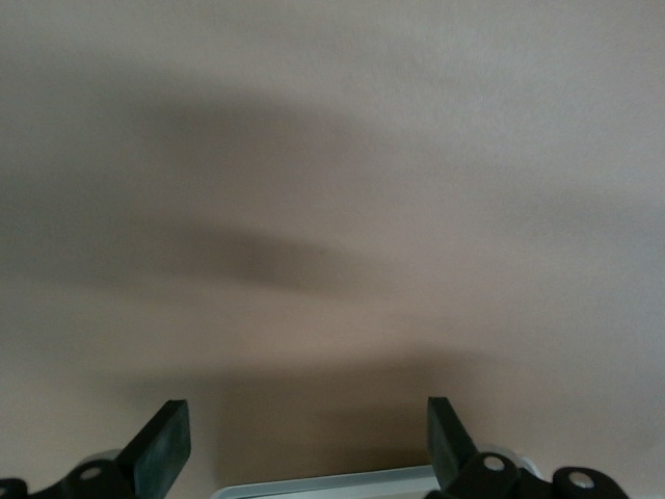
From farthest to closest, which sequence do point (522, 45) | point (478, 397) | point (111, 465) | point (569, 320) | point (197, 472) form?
point (197, 472) > point (478, 397) > point (569, 320) > point (522, 45) > point (111, 465)

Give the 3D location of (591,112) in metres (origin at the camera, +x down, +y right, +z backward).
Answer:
(-0.089, 0.162, -0.252)

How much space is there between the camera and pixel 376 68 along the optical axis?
0.239 meters

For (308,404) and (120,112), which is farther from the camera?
(308,404)

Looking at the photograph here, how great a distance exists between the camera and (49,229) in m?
0.269

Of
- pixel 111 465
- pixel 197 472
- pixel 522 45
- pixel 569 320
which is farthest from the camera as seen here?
pixel 197 472

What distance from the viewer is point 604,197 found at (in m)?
0.273

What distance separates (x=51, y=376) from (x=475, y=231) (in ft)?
1.118

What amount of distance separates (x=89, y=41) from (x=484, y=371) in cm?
35.2

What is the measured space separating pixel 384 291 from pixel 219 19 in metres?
0.202

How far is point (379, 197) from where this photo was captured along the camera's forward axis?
268 millimetres

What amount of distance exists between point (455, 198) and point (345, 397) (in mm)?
181

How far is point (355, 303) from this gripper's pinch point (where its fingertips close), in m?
0.137

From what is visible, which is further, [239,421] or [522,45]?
[239,421]

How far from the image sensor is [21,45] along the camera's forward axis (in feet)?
0.751

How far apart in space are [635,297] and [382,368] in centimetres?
19.9

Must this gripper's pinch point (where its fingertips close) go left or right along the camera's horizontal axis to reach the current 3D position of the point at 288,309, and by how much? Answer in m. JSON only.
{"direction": "left", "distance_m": 0.025}

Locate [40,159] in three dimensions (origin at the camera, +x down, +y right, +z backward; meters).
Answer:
(-0.060, -0.187, -0.252)

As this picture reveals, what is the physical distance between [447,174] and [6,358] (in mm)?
353

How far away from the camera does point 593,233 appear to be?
0.282 m

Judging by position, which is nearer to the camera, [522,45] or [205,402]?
[522,45]

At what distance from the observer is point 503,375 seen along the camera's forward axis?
32.5 centimetres

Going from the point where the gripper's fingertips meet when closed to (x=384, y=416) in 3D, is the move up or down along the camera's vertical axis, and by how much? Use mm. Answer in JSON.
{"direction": "down", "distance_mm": 74}

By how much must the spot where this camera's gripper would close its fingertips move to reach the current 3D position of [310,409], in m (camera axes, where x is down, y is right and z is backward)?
(0.066, -0.011, -0.168)

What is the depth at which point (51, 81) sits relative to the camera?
23.6cm

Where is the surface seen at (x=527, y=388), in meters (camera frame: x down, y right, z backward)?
(0.111, 0.158, -0.330)

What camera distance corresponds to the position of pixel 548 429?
0.348 m
